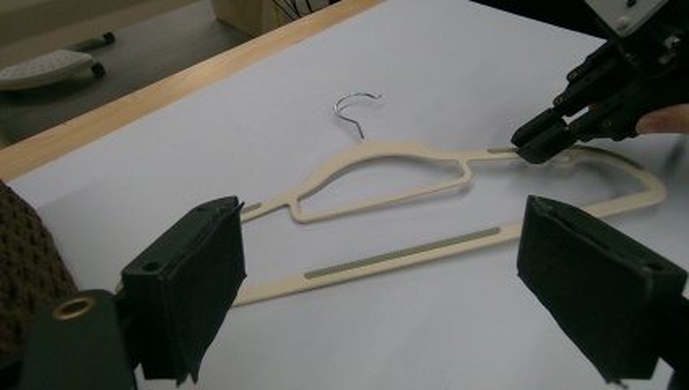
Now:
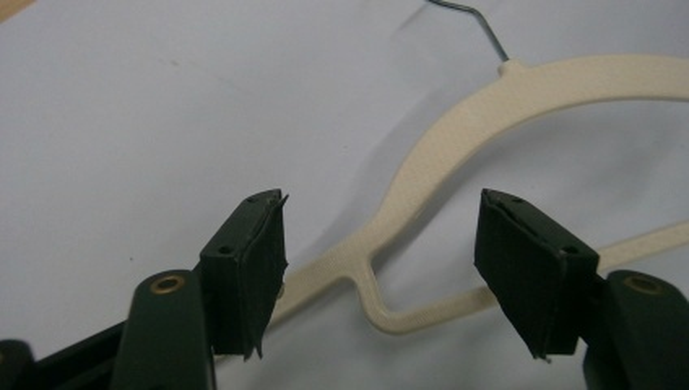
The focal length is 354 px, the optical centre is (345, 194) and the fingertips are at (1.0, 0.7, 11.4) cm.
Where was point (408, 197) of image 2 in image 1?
[317, 178]
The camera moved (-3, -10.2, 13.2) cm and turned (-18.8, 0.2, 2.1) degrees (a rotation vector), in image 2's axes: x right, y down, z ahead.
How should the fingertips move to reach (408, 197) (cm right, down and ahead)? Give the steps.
In image 1: (317, 178)
Lens distortion: small
Without the rotation = (317, 178) rotated by (18.8, -0.2, -2.1) degrees = (311, 57)
Parallax in y = 57 − 197 = -140 px
Pixels from centre = 57 − 194 = -137 px
Depth = (focal length × move down − pixels from centre × move ahead) / parallax = (354 × (-10.2) − (-137) × 13.2) / (-140) = (-3610.8 − (-1808.4)) / (-140) = -1802.4 / (-140) = 12.9 cm
Right of the camera = (x − centre x) × depth / focal length = (408 − 345) × 12.9 / 354 = 2.3 cm
Down from the camera = (y − centre y) × depth / focal length = (197 − 194) × 12.9 / 354 = 0.1 cm
Offset = (right, down, depth) − fingertips = (2.3, 0.1, 12.9) − (1.0, 0.7, 11.4) = (1.3, -0.6, 1.5) cm
Is that point where the fingertips would close? no
